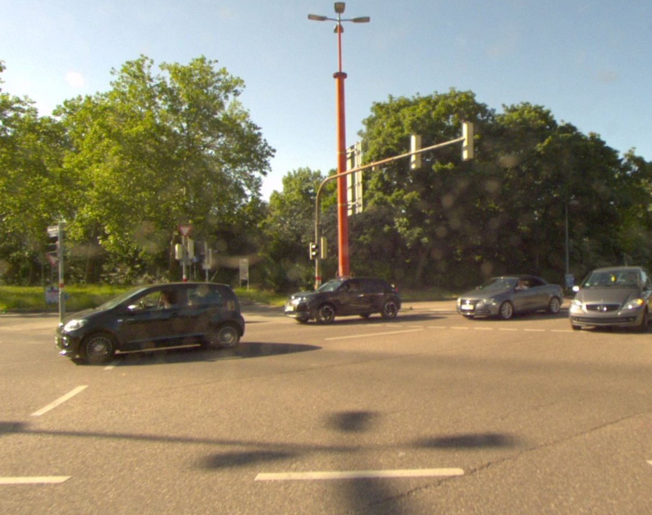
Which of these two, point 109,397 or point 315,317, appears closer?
point 109,397

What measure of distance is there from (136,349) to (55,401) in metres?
2.68

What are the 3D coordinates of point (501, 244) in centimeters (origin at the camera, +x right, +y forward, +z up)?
(1180, 3287, 85)

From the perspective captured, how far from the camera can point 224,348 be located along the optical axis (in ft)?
36.8

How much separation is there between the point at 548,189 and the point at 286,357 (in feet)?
89.3

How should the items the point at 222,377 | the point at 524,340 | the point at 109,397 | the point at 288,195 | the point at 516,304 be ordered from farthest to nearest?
the point at 288,195 > the point at 516,304 > the point at 524,340 > the point at 222,377 > the point at 109,397

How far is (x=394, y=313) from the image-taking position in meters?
17.9

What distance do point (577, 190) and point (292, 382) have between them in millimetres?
31262

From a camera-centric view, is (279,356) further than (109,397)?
Yes

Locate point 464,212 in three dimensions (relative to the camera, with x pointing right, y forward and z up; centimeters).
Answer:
(921, 3276, 286)

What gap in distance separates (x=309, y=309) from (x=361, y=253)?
1755 cm

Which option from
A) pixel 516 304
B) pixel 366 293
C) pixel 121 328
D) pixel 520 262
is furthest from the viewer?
pixel 520 262

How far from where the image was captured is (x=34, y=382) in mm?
9215

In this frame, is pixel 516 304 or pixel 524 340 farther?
pixel 516 304

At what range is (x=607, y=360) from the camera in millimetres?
8363

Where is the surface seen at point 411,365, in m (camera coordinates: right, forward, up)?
(1.57, 8.91, -1.89)

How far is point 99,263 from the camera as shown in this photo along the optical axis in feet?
179

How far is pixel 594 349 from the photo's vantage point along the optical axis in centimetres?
971

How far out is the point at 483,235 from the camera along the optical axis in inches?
1446

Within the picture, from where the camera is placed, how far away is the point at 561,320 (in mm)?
15182

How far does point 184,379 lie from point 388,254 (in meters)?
25.8

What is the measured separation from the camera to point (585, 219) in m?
33.9

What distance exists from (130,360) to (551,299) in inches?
519
